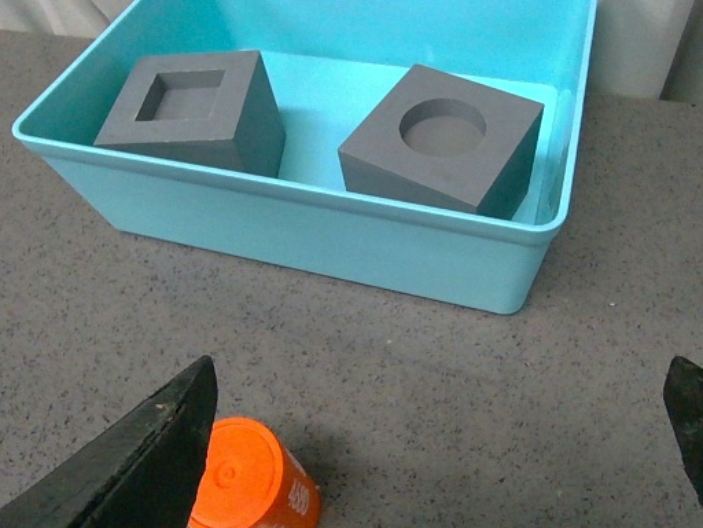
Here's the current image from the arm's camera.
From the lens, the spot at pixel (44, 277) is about 39.9 centimetres away.
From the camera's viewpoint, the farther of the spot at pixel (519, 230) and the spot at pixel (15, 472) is the spot at pixel (15, 472).
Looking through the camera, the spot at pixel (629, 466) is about 27.2 centimetres away.
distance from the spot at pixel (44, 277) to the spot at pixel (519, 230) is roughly 33.3 centimetres
